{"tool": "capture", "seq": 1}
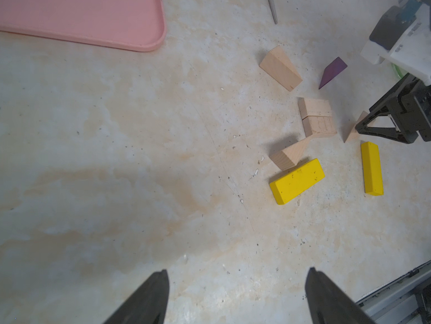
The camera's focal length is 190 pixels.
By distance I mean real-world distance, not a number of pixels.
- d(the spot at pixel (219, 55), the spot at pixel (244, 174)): 16 cm.
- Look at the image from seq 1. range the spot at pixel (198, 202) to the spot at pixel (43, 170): 14 cm.
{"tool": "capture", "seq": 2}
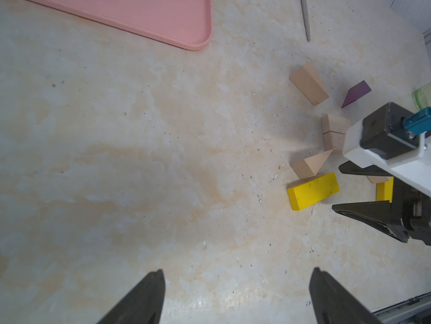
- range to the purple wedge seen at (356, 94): 32 cm.
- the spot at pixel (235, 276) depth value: 20 cm.
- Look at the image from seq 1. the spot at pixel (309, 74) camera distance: 32 cm.
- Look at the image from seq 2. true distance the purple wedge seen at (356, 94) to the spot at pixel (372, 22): 29 cm.
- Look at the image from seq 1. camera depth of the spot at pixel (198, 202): 21 cm.
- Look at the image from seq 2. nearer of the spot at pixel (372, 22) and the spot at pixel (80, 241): The spot at pixel (80, 241).
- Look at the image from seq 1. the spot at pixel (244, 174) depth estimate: 23 cm.
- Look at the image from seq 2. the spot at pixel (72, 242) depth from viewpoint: 16 cm.
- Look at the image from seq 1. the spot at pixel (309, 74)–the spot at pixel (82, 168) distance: 36 cm.
